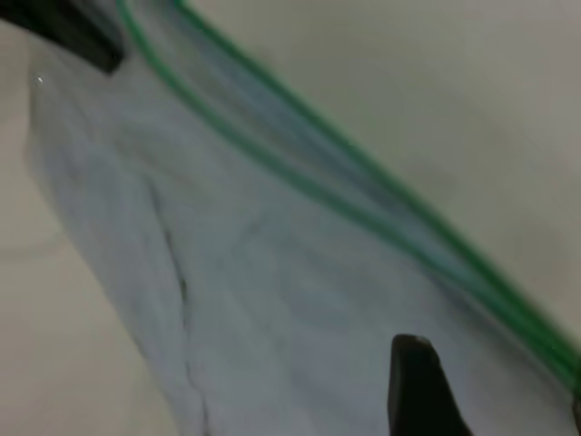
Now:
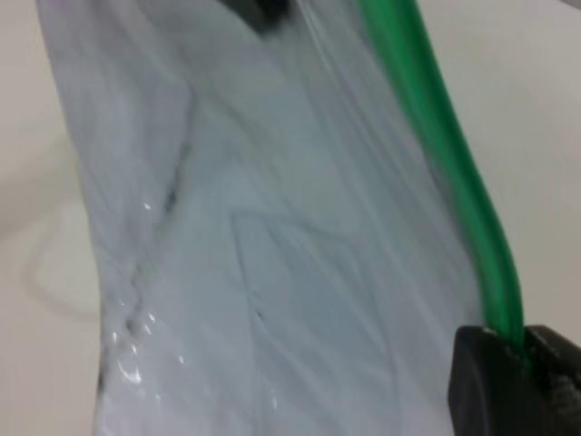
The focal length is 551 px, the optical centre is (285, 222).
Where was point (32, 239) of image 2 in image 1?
out of view
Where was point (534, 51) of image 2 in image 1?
out of view
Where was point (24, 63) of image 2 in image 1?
out of view
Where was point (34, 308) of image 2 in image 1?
out of view
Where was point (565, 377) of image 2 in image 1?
on the gripper
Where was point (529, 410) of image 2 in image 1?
on the gripper
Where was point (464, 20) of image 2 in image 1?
out of view
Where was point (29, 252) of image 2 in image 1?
out of view
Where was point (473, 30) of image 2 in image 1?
out of view
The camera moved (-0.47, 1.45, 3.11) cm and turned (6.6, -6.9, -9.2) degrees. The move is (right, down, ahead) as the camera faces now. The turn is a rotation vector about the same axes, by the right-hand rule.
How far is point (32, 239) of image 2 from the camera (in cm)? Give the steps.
Match in image 1: out of view, so can't triangulate
Depth ≈ 36.5 cm
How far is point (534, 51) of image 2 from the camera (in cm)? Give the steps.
Match in image 1: out of view, so can't triangulate
Depth ≈ 34.5 cm
